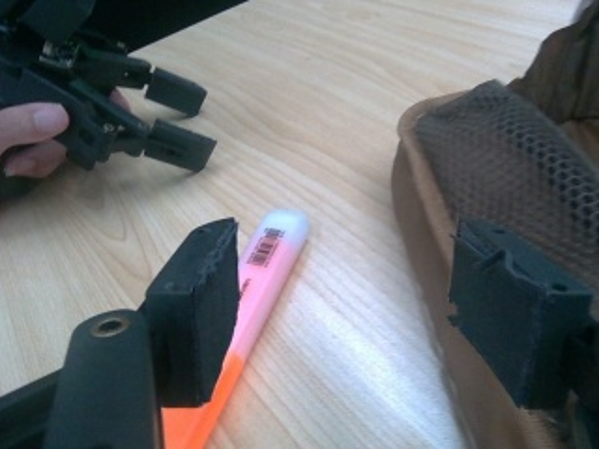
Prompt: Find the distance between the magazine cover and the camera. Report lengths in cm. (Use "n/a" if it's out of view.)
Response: n/a

